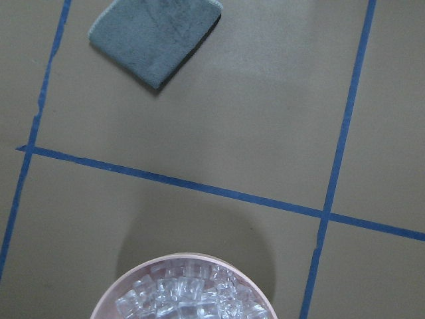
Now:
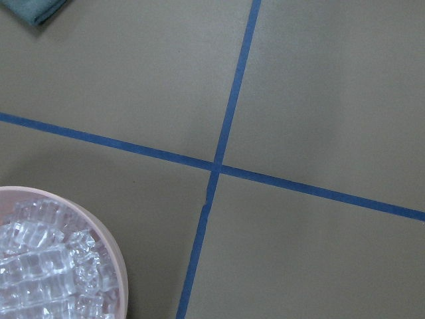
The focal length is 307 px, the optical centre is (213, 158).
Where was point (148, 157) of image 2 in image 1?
[263, 207]
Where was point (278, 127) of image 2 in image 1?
[380, 179]
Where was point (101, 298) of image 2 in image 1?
out of view
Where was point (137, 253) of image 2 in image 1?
hidden
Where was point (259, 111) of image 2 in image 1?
[363, 164]
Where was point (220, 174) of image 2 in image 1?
[329, 221]
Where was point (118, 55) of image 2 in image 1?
[232, 113]
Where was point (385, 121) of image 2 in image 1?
out of view
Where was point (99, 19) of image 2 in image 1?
[213, 79]
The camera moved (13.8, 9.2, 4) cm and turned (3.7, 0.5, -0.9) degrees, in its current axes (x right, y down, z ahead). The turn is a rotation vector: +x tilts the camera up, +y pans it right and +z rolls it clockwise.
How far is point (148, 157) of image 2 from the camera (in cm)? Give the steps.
Same point in image 1: (263, 207)
Lens distortion: small
With the camera's turn undone = (263, 207) rotated by (-3.7, -0.5, 0.9) degrees = (260, 228)
Parallax in x = 260 - 148 = 112 px
Pixels from centre = 260 - 213 = 47 px
Depth = (focal length × move right - pixels from centre × move ahead) / parallax = (307 × 13.8 - 47 × 4) / 112 = (4236.6 - 188) / 112 = 4048.6 / 112 = 36.1 cm
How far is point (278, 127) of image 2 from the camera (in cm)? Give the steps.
Same point in image 1: (380, 179)
Lens distortion: small
With the camera's turn undone = (380, 179) rotated by (-3.7, -0.5, 0.9) degrees = (377, 202)
Parallax in x = 377 - 278 = 99 px
Pixels from centre = 377 - 213 = 164 px
Depth = (focal length × move right - pixels from centre × move ahead) / parallax = (307 × 13.8 - 164 × 4) / 99 = (4236.6 - 656) / 99 = 3580.6 / 99 = 36.2 cm
